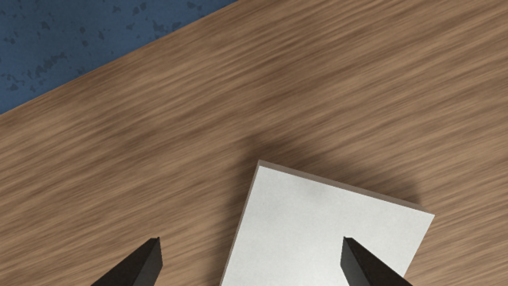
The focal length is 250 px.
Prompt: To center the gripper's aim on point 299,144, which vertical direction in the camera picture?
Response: It has to go up to point at point 299,144.

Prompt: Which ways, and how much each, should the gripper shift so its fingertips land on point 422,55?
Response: Move the gripper 0.078 meters to the right, 0.080 meters up and 0.032 meters forward.

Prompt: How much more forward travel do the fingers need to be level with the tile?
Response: Still 0.018 meters.

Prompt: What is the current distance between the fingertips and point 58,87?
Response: Approximately 0.116 meters.

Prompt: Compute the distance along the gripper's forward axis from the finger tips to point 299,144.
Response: Still 0.030 meters.

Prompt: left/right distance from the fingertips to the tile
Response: About 0.031 meters to the right, I think.

